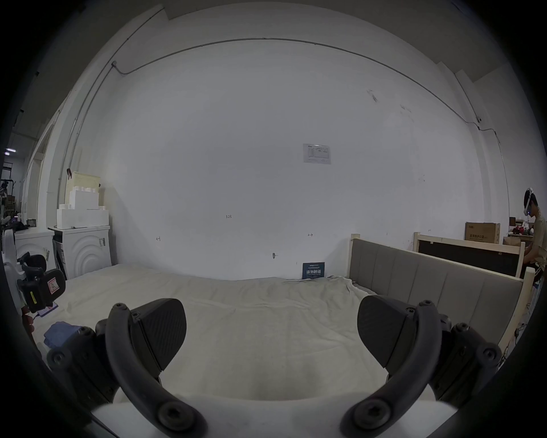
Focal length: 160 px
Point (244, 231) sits 1169 mm from the camera.
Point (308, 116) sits 1180 mm from the camera.
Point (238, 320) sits 600 mm from the camera.
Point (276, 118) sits 1167 mm from the camera.
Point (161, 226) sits 1136 mm from the camera.
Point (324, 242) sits 1199 mm from the camera.
